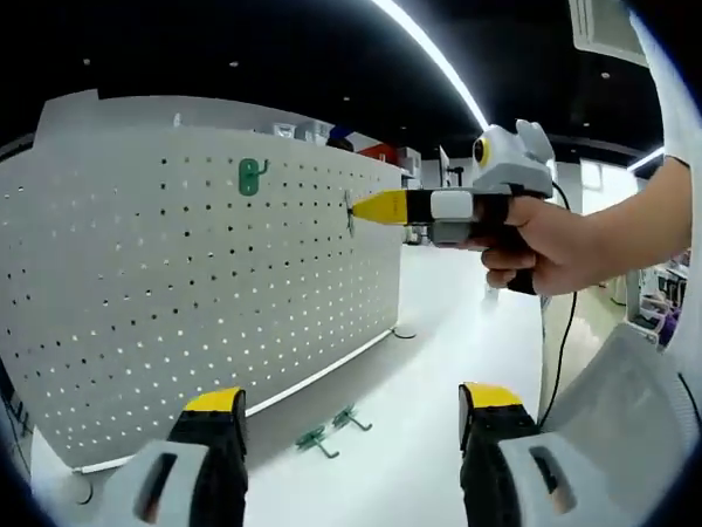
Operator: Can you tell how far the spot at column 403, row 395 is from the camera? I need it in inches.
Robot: about 13.3 inches
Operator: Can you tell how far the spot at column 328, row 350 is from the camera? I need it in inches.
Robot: about 15.8 inches
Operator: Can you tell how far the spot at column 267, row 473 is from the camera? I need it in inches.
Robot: about 7.5 inches
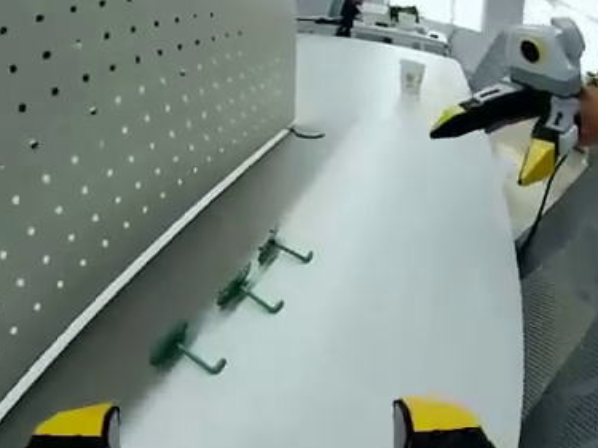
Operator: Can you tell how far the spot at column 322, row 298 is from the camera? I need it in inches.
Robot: about 10.8 inches
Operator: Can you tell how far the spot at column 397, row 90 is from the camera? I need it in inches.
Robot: about 32.6 inches
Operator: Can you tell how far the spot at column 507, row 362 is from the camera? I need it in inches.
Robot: about 8.9 inches
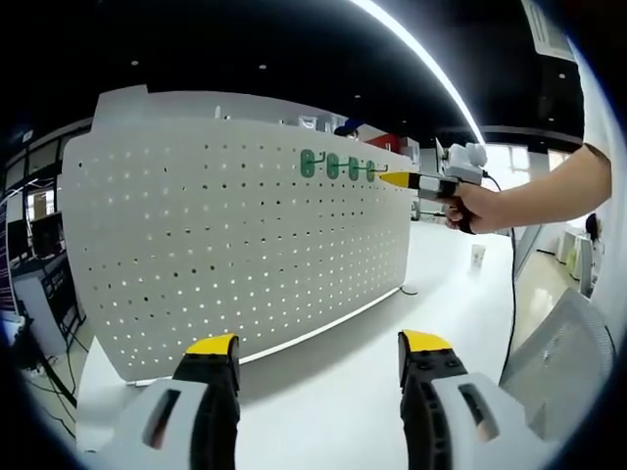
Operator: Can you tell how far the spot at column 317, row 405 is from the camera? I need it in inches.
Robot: about 8.6 inches
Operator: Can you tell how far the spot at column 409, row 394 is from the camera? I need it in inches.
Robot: about 2.4 inches
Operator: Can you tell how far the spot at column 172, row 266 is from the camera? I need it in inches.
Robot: about 8.3 inches
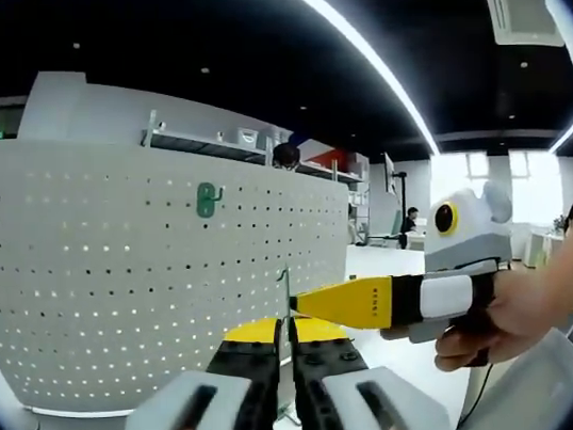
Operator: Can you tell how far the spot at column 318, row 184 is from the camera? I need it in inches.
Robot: about 17.3 inches
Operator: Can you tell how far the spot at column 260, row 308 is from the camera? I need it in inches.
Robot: about 13.5 inches
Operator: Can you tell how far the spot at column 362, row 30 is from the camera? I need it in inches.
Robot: about 63.8 inches
